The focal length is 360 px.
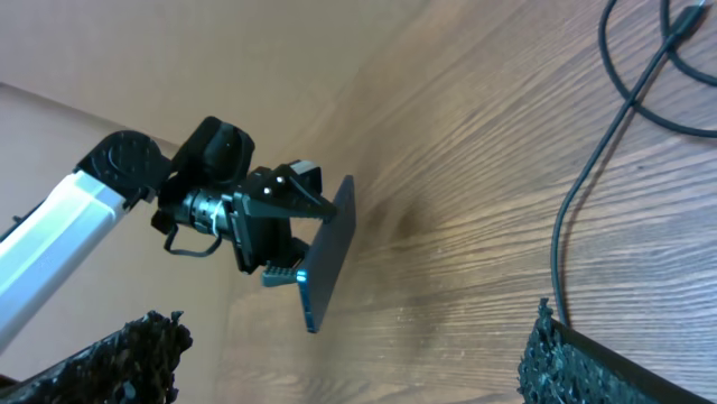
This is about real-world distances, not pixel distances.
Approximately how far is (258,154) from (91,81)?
39.9 centimetres

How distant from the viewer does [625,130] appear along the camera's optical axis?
271 mm

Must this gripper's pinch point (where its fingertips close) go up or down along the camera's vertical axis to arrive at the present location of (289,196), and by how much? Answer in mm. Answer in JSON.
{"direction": "up", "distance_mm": 38}

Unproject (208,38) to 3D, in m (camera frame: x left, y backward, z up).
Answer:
(0.270, -0.667, 0.298)

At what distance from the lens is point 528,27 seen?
0.381 m

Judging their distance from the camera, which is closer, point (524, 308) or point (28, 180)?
point (524, 308)

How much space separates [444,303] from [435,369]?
0.210ft

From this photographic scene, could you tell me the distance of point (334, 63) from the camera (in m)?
0.697

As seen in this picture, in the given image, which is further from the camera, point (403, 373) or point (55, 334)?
point (55, 334)

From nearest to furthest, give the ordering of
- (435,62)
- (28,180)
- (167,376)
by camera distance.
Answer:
1. (167,376)
2. (435,62)
3. (28,180)

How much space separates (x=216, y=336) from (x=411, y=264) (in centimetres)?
74.4

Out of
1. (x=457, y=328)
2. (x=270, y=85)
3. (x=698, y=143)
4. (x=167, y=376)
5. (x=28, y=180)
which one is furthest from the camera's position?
(x=28, y=180)

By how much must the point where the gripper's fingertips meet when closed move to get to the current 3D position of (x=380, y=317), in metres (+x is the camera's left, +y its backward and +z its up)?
(-0.031, -0.353, -0.108)

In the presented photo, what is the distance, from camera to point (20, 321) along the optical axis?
0.996ft

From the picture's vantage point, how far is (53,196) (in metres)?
0.326

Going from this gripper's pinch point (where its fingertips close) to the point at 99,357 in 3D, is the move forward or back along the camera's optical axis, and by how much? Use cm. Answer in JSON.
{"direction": "back", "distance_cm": 2.5}

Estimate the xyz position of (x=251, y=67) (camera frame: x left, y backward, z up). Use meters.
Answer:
(0.208, -0.724, 0.264)

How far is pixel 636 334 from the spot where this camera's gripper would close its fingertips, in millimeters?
233

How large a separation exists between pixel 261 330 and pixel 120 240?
1.482ft

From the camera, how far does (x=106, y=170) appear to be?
34.2cm

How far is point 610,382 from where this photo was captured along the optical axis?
6.6cm

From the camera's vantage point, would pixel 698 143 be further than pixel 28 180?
No

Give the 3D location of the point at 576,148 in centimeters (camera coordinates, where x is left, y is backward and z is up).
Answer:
(-18.3, -30.0, 4.3)

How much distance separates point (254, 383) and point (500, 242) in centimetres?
59.1

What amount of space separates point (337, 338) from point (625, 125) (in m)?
0.416

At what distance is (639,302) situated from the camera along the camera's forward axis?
235 mm

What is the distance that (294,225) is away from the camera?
76.4 cm
